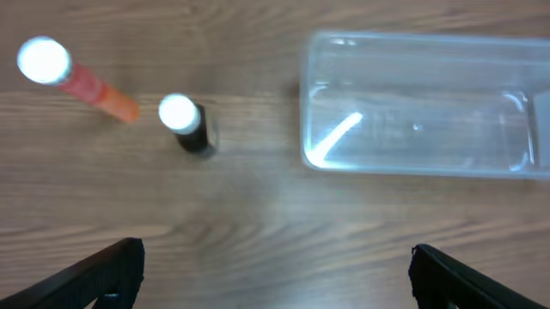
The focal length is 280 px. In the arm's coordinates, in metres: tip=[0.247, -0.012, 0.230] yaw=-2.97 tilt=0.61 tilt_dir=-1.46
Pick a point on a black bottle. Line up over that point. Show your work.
Black bottle: at (191, 129)
Spot straight below the gripper: (266, 213)
Gap right in the image ≈ -0.070 m
Gap up in the image ≈ 0.079 m
Image right, in the arm's axes = (cos(yaw), sin(yaw)) = (cos(-2.97), sin(-2.97)) = (-0.985, -0.171)
Image up, in the arm's axes = (-sin(yaw), cos(yaw)) = (0.171, -0.985)
Move = gap right × image right + gap up × image up = -0.070 × (-0.985, -0.171) + 0.079 × (0.171, -0.985) = (0.082, -0.066) m
Goal = tip + move = (0.247, -0.012) + (0.082, -0.066) = (0.329, -0.078) m
Length of the move = √(0.082² + (-0.066)²) = 0.105 m
Lined up before moving (within 0.02 m)? 0.105 ≥ 0.02, so no
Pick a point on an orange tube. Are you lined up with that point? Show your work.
Orange tube: at (94, 86)
Spot straight below the gripper: (266, 213)
Gap right in the image ≈ -0.159 m
Gap up in the image ≈ 0.118 m
Image right, in the arm's axes = (cos(yaw), sin(yaw)) = (cos(-2.97), sin(-2.97)) = (-0.985, -0.171)
Image up, in the arm's axes = (-sin(yaw), cos(yaw)) = (0.171, -0.985)
Move = gap right × image right + gap up × image up = -0.159 × (-0.985, -0.171) + 0.118 × (0.171, -0.985) = (0.177, -0.089) m
Goal = tip + move = (0.247, -0.012) + (0.177, -0.089) = (0.424, -0.101) m
Length of the move = √(0.177² + (-0.089)²) = 0.198 m
Lined up (within 0.02 m)? 0.198 ≥ 0.02, so no
